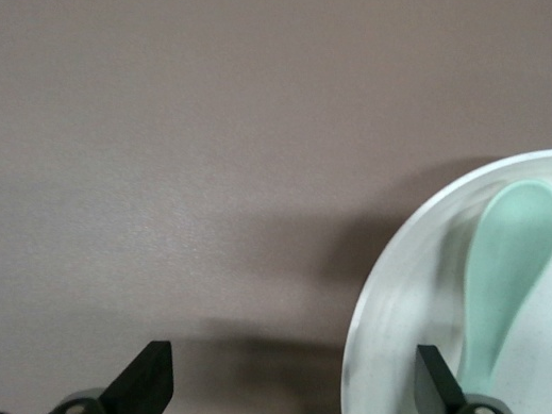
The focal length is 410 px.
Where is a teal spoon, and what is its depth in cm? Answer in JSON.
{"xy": [516, 236], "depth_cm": 18.5}
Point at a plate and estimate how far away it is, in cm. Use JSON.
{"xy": [410, 303], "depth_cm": 18.9}
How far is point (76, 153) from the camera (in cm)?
19.4
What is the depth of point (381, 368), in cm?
18.8
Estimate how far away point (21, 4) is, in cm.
19.9
